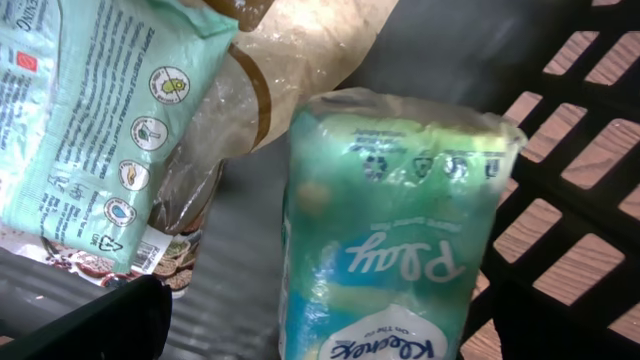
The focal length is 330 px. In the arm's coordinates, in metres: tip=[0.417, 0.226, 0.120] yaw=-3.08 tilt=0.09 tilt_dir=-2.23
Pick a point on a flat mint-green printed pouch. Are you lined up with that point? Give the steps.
Flat mint-green printed pouch: pixel (90, 130)
Where the gripper would land: (317, 295)
Offset right in the image ≈ -0.093 m
Offset up in the image ≈ 0.034 m
Image right, in the arm's axes = (cos(yaw), sin(yaw)) = (cos(-3.08), sin(-3.08)) = (-0.998, -0.062)
Image up, in the arm's axes = (-sin(yaw), cos(yaw)) = (0.062, -0.998)
Move = offset right · image right + offset up · image up = -0.093 · (-0.998, -0.062) + 0.034 · (0.062, -0.998) = (0.095, -0.028) m
Target = tip + move = (0.417, 0.226) + (0.095, -0.028) = (0.512, 0.198) m
Distance to move = √(0.095² + (-0.028)²) = 0.099 m
Lined up (within 0.02 m)? 0.099 ≥ 0.02, so no
